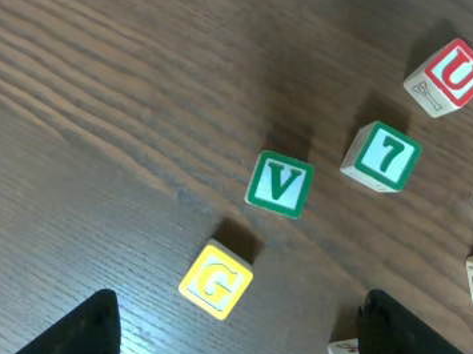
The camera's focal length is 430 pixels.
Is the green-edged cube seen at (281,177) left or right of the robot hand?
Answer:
right
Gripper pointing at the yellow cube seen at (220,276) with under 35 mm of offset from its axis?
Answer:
no
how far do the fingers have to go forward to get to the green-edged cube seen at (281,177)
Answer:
135 mm along the approach axis.
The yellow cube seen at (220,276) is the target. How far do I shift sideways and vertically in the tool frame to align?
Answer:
The gripper should go 8 mm left and 82 mm down.
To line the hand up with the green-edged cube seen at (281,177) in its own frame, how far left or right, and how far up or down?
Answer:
Go 25 mm right and 38 mm down.
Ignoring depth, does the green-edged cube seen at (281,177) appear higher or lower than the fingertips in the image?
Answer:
The green-edged cube seen at (281,177) is higher in the image.
